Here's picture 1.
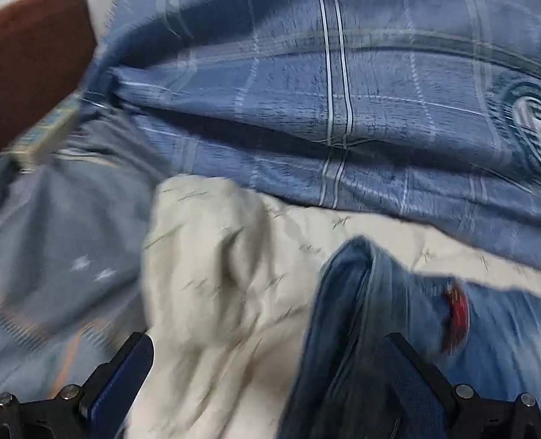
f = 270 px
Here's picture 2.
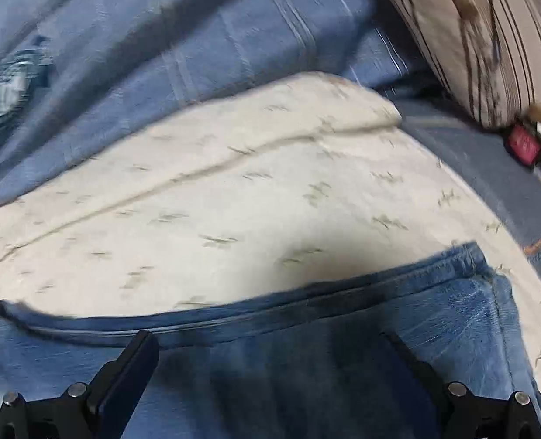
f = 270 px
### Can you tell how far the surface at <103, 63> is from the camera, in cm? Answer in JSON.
{"value_cm": 23.0}

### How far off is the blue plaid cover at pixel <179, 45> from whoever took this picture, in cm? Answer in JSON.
{"value_cm": 25.4}

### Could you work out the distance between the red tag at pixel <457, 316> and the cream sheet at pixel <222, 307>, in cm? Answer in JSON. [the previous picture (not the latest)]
{"value_cm": 20.6}

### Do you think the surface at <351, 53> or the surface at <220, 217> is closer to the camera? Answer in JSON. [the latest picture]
{"value": "surface at <220, 217>"}

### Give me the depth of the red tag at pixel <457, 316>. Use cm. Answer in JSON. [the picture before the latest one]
{"value_cm": 18.8}

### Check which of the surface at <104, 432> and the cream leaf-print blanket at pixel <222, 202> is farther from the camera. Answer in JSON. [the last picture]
{"value": "cream leaf-print blanket at pixel <222, 202>"}

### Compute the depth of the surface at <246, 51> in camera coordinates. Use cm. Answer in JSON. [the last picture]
{"value_cm": 26.6}

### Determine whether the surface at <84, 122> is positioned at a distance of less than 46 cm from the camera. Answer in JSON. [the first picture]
{"value": true}

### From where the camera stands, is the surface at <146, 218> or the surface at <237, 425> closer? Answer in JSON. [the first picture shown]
{"value": "surface at <237, 425>"}

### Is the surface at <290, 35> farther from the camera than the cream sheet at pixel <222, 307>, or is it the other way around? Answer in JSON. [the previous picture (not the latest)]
{"value": "surface at <290, 35>"}

